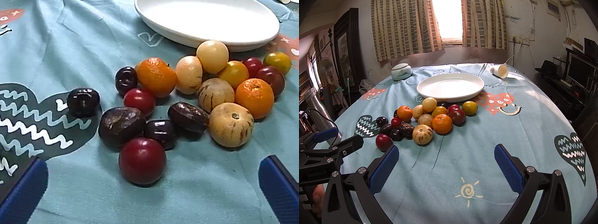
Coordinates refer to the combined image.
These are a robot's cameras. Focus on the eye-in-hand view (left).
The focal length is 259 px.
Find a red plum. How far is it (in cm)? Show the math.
Pixel: (142, 161)
Opposite edges: (119, 154), (164, 169)
Span in pixels = √((164 − 119)² + (169 − 154)²) = 47 px
Real span ≈ 3.9 cm
Depth = focal length × real span / span in pixels = 259 × 3.9 / 47 = 21.5 cm
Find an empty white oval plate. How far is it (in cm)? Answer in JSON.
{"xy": [207, 15], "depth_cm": 46.8}
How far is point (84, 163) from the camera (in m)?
0.221
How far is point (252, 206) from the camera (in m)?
0.193
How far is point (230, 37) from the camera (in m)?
0.406
